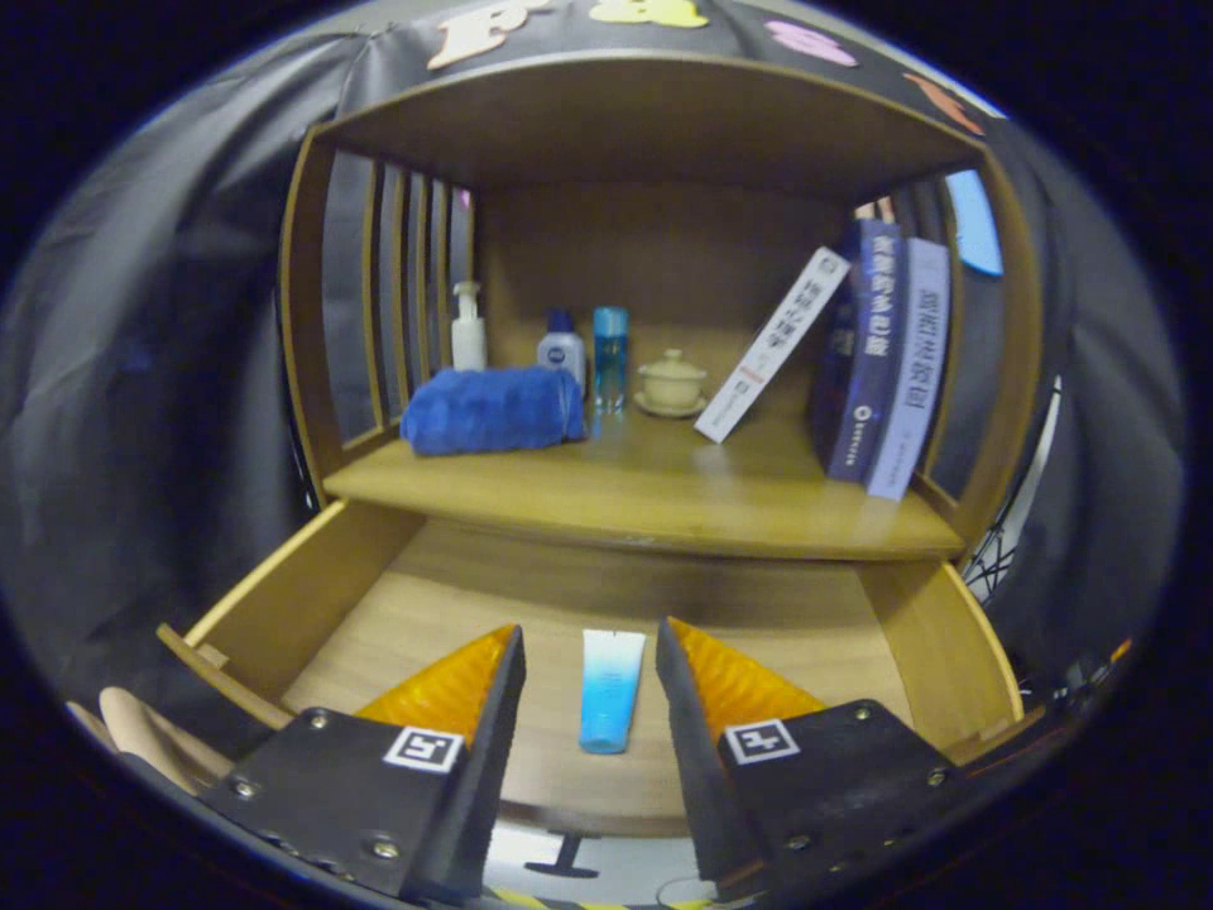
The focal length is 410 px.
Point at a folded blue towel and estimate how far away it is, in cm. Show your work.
Location: (493, 411)
Opposite edges: (404, 414), (581, 403)
Size in the image = √((581 − 404)² + (414 − 403)²) = 177 px
Actual size ≈ 16.0 cm
Distance = focal length × actual size ÷ size in the image = 410 × 16.0 ÷ 177 = 37.1 cm
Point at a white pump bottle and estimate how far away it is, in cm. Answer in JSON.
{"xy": [468, 329], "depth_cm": 46.9}
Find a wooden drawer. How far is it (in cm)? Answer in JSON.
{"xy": [303, 595], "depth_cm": 25.2}
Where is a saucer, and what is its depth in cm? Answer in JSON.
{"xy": [671, 412], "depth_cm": 46.2}
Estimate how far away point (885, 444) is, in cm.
27.4
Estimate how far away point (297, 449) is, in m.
0.600
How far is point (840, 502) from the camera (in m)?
0.288
